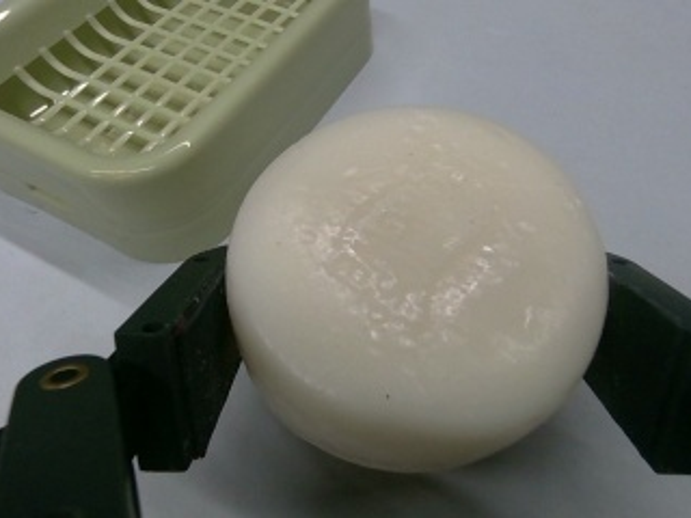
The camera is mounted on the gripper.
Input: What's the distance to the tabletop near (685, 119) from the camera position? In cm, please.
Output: 15.6 centimeters
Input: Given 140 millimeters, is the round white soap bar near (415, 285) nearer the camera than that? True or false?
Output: true
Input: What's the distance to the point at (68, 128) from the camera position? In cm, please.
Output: 14.0 centimeters
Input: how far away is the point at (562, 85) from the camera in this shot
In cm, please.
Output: 16.5 centimeters
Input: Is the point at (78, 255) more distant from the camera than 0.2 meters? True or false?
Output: false
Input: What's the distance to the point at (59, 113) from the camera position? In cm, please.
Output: 14.4 centimeters
